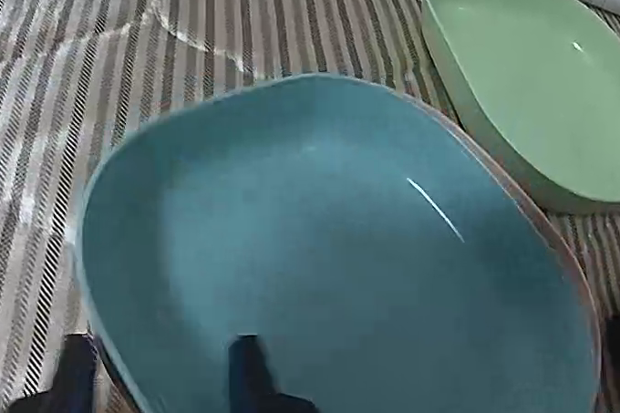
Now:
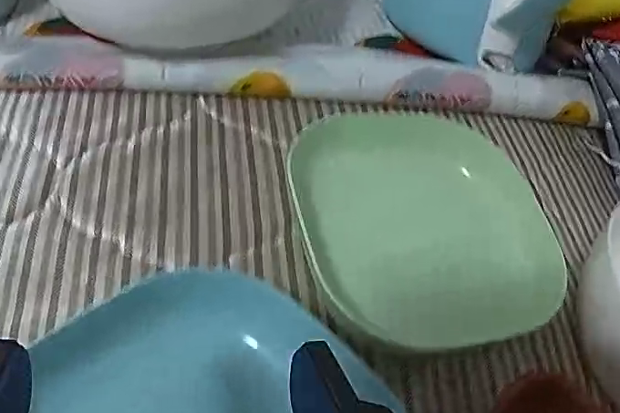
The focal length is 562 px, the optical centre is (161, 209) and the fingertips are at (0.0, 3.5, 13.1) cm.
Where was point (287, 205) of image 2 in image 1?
[413, 44]
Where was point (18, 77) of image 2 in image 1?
out of view
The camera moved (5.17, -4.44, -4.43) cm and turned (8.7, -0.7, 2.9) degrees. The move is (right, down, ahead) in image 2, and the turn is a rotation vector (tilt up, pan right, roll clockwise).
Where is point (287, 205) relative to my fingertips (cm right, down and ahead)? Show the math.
In image 1: (413, 44)
Lens distortion: too large to triangulate
Depth ≈ 29.0 cm
Right of the camera = (x - centre x) * depth / focal length = (287 - 161) * 29.0 / 562 = 6.5 cm
Down from the camera = (y - centre y) * depth / focal length = (205 - 209) * 29.0 / 562 = -0.2 cm
Offset = (right, down, depth) - fingertips = (6.5, -0.2, 29.0) - (0.0, 3.5, 13.1) = (6.5, -3.7, 15.9) cm
Is that point where the fingertips would close? no
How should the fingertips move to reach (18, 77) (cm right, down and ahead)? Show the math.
In image 1: out of view, so can't triangulate
Depth ≈ 33.4 cm
Right of the camera ≈ -8.8 cm
Down from the camera ≈ -8.2 cm
Offset = (right, down, depth) - fingertips = (-8.8, -8.2, 33.4) - (0.0, 3.5, 13.1) = (-8.8, -11.7, 20.3) cm
Is that point where the fingertips would close? no
